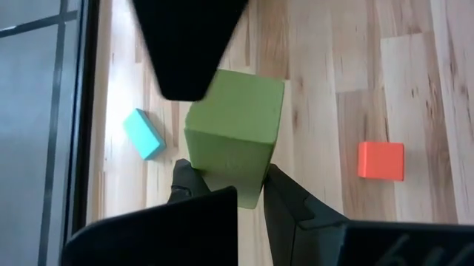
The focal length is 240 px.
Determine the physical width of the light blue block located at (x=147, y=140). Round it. 3 centimetres
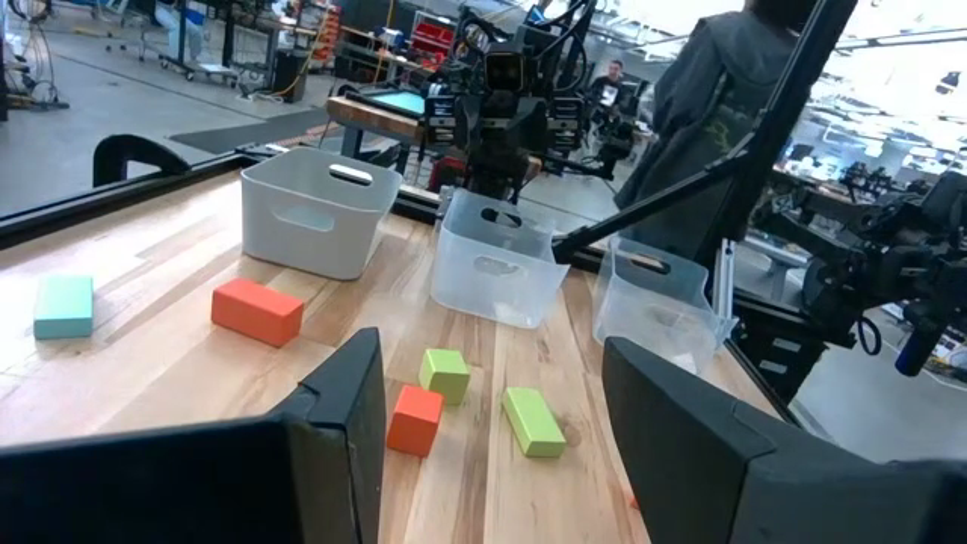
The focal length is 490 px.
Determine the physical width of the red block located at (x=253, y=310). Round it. 4 centimetres
